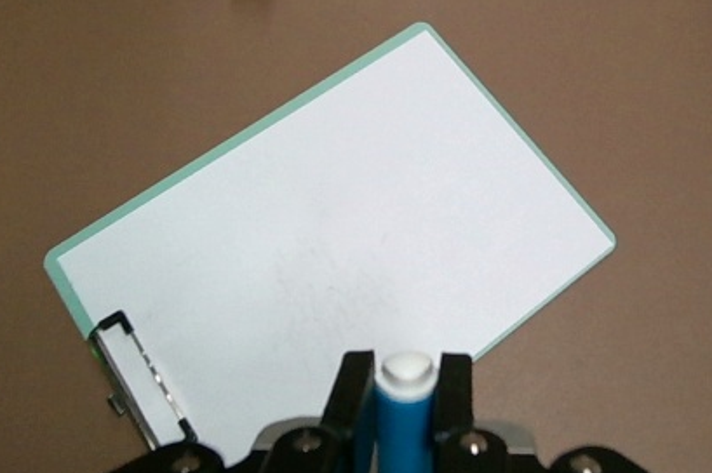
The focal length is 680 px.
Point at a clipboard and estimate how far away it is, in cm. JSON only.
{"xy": [387, 218], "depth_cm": 45.2}
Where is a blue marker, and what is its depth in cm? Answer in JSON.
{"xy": [406, 376], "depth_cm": 13.8}
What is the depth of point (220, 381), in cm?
40.5
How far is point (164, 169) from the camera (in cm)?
46.1
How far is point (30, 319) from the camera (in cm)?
41.8
